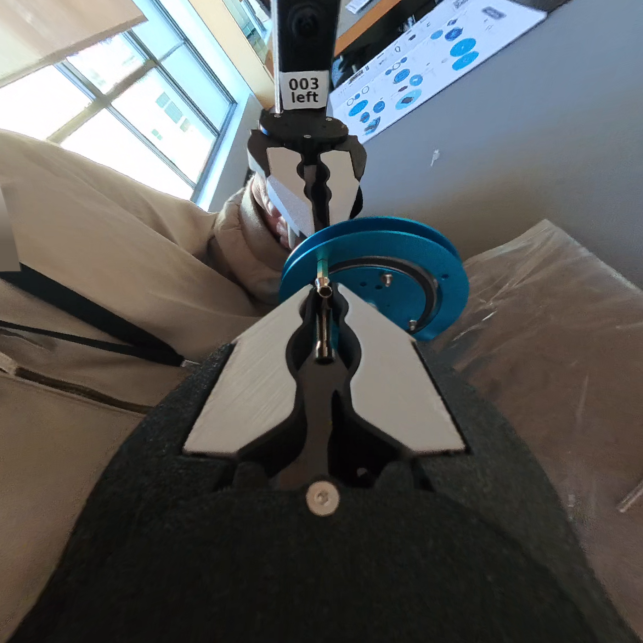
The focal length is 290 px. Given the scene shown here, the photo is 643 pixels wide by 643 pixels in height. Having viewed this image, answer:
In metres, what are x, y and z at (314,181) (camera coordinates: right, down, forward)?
(-0.006, -0.114, 0.230)

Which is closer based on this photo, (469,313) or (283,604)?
(283,604)

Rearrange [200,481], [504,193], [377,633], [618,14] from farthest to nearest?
[618,14] → [504,193] → [200,481] → [377,633]

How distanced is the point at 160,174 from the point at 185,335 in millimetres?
2944

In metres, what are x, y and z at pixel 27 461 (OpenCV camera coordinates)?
(-0.149, 0.071, 0.149)

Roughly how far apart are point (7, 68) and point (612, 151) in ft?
8.733

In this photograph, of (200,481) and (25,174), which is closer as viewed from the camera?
(200,481)

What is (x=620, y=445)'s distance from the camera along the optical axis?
0.138 meters

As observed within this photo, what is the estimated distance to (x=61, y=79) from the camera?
78.83 inches

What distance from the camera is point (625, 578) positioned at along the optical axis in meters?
0.119

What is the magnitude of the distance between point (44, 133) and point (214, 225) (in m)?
2.405

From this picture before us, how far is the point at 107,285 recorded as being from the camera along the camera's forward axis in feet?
0.727

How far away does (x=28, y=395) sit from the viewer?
15.8 cm

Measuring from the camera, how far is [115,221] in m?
0.259

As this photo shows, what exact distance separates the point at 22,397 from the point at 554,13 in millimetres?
623

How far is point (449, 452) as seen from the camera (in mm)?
63

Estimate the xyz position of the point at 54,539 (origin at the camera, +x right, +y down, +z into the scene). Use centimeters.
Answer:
(-14.6, 11.9, 16.1)

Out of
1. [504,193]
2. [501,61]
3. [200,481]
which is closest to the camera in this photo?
[200,481]

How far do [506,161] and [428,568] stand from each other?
32.9cm

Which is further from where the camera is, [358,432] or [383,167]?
[383,167]

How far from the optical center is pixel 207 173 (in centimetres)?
302.0

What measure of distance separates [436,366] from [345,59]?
147.2 centimetres

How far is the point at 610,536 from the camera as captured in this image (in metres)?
0.127
